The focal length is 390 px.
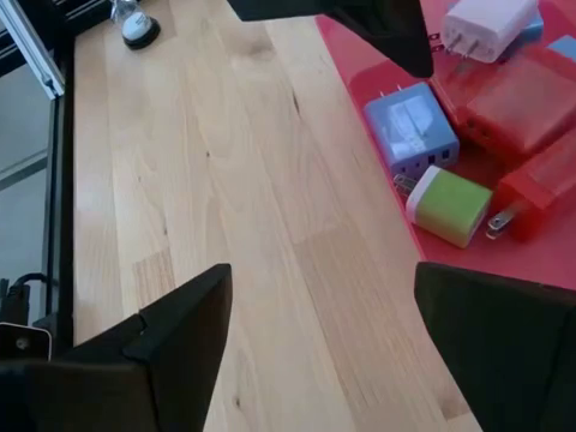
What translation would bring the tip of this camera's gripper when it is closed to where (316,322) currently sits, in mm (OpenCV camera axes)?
(6, 49, 138)

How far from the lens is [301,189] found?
11.61 inches

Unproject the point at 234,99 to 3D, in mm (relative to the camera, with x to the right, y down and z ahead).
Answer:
(-50, -109, 363)

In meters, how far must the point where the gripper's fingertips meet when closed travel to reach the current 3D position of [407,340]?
0.14

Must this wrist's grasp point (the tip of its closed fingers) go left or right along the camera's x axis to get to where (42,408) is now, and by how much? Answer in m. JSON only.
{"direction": "left", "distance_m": 0.036}

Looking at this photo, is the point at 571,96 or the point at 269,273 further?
the point at 269,273

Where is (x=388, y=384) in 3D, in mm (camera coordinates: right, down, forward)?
(56, 95, 218)

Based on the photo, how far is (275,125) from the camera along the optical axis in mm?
332

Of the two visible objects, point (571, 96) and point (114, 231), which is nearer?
point (571, 96)

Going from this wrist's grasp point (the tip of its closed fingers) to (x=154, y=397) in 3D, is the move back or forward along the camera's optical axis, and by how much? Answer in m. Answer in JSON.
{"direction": "back", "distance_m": 0.047}

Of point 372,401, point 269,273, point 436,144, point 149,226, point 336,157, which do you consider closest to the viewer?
point 372,401

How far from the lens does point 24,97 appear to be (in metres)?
0.48

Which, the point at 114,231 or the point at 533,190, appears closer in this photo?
the point at 533,190

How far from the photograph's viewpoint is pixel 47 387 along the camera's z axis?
4.0cm

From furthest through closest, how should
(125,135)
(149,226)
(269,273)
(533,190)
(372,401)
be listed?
(125,135) > (149,226) > (269,273) > (372,401) > (533,190)

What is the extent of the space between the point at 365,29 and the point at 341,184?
122mm

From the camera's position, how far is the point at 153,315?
0.07 meters

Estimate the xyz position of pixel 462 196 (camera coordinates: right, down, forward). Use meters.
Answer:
(0.099, -0.011, 0.219)

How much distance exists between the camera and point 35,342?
0.28m

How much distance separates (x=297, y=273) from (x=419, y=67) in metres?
0.15

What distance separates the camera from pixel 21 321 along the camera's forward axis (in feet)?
0.95

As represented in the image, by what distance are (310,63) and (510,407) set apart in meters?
0.33

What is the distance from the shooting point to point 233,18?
42.1cm

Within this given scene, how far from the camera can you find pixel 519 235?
0.732 ft

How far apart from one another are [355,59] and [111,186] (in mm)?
250

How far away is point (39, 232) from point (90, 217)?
64mm

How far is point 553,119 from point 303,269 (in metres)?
0.17
